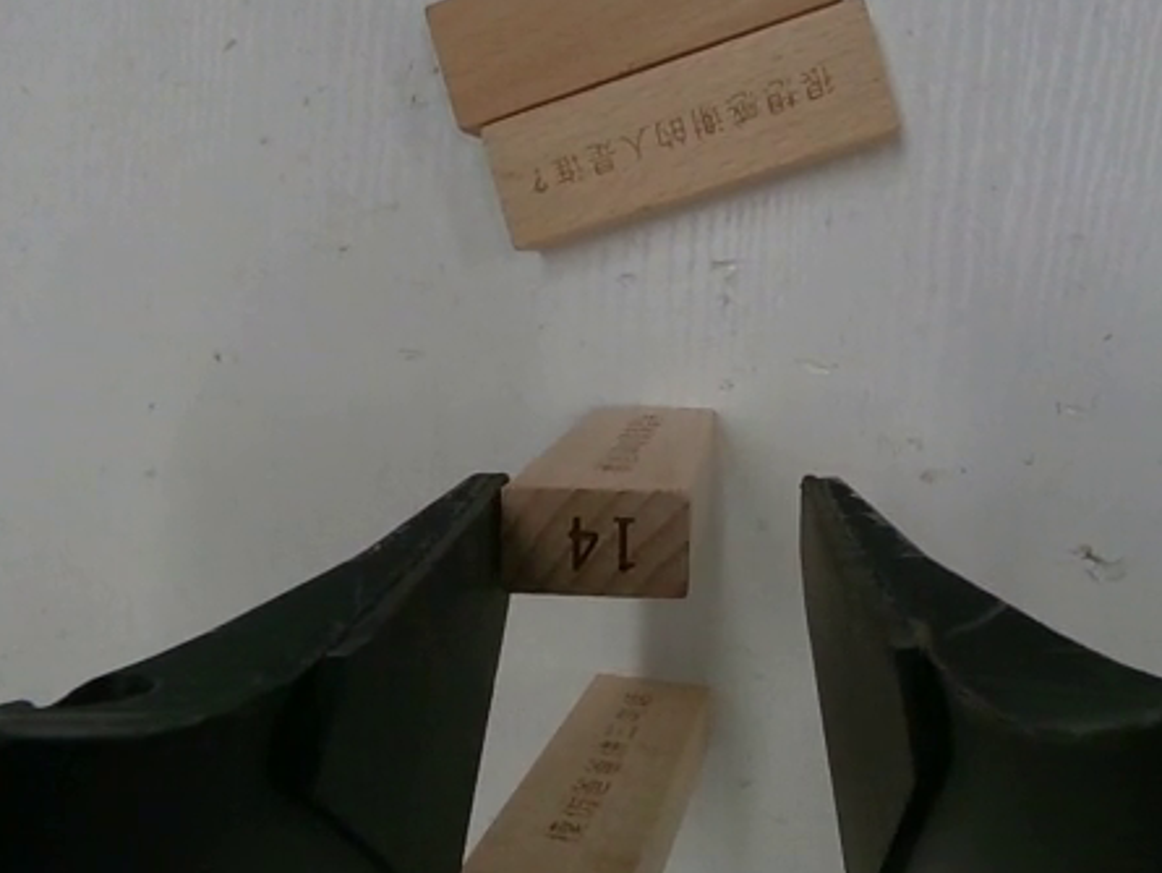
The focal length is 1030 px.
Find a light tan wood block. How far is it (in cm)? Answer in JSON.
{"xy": [562, 871], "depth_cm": 14.5}
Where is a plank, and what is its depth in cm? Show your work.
Position in the image: (789, 98)
Endpoints: (499, 192), (881, 65)
Apparent span = sqrt((881 - 499)^2 + (192 - 65)^2) = 403 px
Actual span ≈ 7.3 cm
Distance = focal length * actual span / apparent span = 1030 * 7.3 / 403 = 18.7 cm
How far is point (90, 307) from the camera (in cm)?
22.8
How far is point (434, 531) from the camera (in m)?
0.118
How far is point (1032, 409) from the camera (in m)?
0.192
